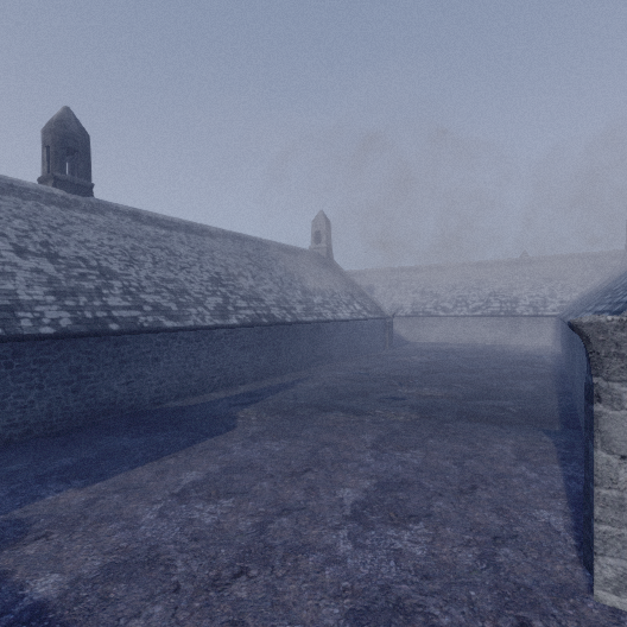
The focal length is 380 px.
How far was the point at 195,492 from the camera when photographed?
7195mm

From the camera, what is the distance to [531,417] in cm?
1209

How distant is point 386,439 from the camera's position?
10.1 metres

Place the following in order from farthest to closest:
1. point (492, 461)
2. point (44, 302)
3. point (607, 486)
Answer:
point (44, 302)
point (492, 461)
point (607, 486)

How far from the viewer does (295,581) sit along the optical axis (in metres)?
4.79

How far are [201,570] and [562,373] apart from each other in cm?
2116

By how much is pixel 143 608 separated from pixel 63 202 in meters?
17.7

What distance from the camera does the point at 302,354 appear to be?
73.2 ft

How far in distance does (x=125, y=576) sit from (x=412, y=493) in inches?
191

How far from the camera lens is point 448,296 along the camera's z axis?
42241 mm

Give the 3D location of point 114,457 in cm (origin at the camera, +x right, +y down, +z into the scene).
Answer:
(-475, 346, 895)

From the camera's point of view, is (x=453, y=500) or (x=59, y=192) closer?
(x=453, y=500)

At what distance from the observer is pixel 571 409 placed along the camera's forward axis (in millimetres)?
13050

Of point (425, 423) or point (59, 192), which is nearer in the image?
point (425, 423)

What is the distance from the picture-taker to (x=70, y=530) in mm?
5938

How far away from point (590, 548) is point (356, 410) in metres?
8.51

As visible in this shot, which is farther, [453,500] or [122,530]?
[453,500]

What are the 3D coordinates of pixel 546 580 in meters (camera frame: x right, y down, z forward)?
(2.95, 3.38, 4.81)

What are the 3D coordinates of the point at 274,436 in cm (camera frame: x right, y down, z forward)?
(-107, 341, 1042)

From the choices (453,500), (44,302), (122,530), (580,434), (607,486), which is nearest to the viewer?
(607,486)

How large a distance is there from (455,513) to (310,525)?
2.46 metres

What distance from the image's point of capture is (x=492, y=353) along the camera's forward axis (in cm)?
2993

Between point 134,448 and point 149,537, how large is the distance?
434 cm
